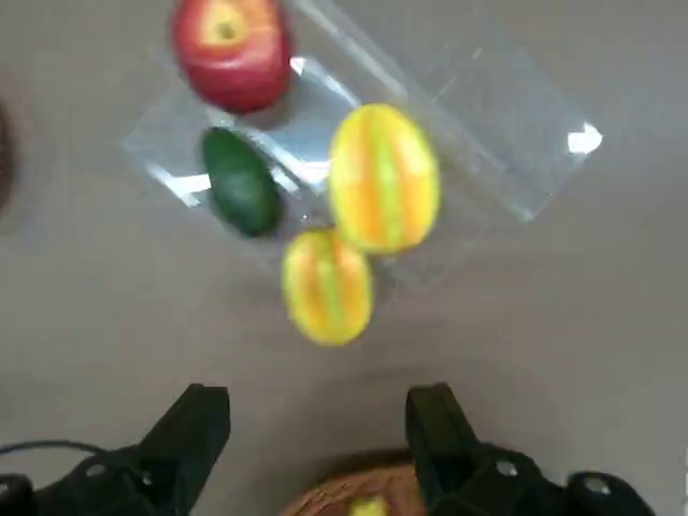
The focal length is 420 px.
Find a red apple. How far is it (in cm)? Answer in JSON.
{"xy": [231, 52], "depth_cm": 24.5}
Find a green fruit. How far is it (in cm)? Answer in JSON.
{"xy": [242, 195], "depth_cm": 33.0}
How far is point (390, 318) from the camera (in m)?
0.435
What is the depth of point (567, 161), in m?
0.426
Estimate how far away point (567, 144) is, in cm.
42.3
